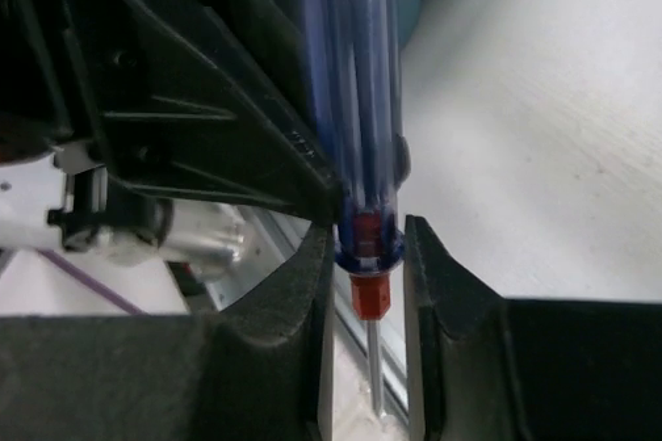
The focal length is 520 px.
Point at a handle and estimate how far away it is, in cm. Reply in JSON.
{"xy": [355, 101], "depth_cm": 11.8}
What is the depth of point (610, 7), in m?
0.369
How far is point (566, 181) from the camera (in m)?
0.352
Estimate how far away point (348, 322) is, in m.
0.407
